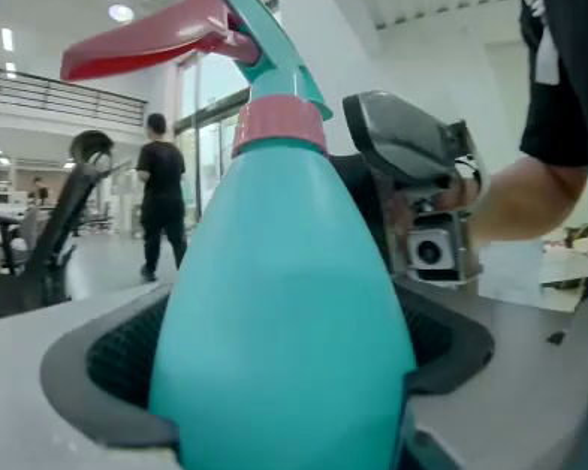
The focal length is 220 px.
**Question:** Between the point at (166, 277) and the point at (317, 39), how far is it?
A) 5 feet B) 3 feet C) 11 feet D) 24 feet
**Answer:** C

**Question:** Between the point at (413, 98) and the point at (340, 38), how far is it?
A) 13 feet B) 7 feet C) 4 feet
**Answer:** C

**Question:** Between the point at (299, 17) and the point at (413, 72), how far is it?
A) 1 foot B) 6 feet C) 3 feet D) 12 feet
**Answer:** B

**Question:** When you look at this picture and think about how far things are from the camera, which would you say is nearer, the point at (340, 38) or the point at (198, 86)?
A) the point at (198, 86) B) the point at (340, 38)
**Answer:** B

